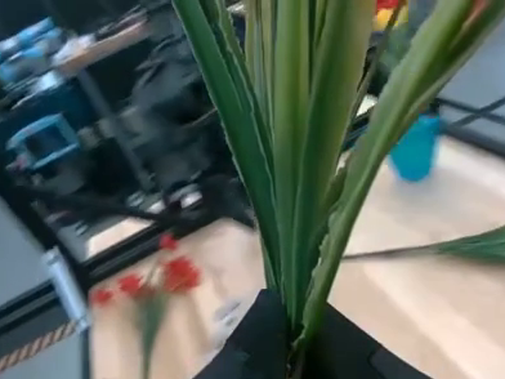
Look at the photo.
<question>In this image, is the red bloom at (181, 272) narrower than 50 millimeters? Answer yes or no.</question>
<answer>no</answer>
